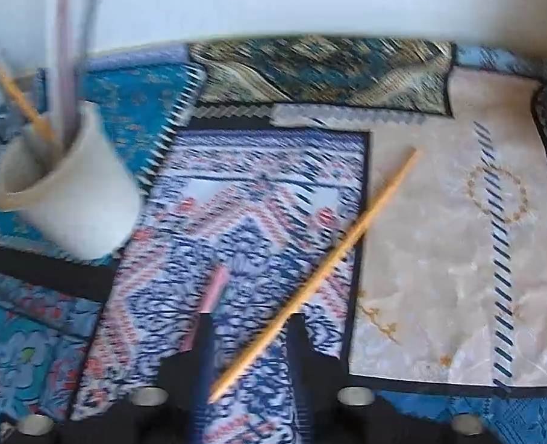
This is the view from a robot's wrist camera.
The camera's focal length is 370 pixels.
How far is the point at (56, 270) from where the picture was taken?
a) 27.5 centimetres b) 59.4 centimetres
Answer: a
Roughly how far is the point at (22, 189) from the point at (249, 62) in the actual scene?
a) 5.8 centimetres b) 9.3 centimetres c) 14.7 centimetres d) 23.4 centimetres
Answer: d
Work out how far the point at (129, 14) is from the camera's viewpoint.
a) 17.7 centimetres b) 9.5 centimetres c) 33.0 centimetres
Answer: c
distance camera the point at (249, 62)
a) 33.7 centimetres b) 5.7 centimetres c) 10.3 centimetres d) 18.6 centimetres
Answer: a
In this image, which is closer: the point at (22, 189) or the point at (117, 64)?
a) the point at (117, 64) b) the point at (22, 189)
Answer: b
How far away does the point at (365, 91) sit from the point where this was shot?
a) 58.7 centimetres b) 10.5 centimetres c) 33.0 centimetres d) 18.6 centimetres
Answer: c
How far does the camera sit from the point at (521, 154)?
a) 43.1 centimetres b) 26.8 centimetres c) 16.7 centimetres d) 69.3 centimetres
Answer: b
